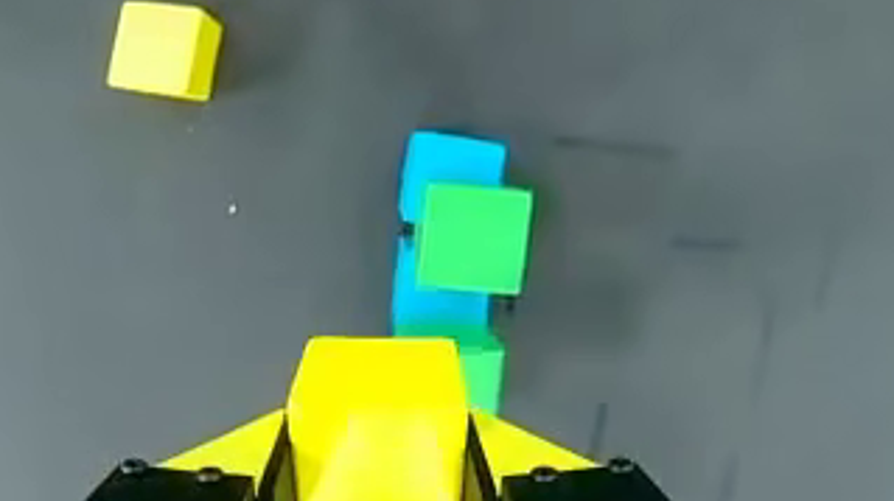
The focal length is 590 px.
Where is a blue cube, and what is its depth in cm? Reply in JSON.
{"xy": [452, 163], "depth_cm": 19.1}
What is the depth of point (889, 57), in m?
0.22
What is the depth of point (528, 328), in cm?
22.9
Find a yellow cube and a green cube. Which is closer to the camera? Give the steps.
Yellow cube: at (382, 438), depth ≈ 9.3 cm
Green cube: at (475, 239), depth ≈ 16.5 cm
Comparison: 9.3 < 16.5
Closer: yellow cube
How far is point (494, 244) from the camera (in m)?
0.17
